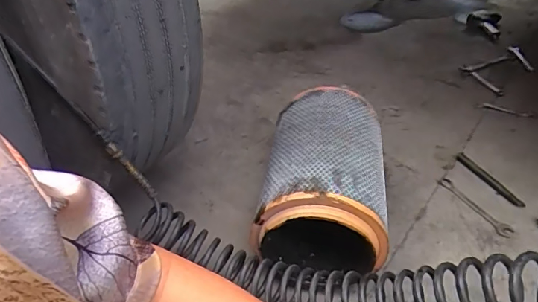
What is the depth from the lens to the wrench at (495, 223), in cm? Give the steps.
Edge pixels: (438, 180), (510, 234)
Physical span parallel to the image plane ≈ 24.1 cm
Span in the image = √((510 − 438)² + (234 − 180)²) = 90 px
Focal length ≈ 420 px
Distance from the camera = focal length × physical span ÷ span in the image = 420 × 24.1 ÷ 90 = 112.5 cm
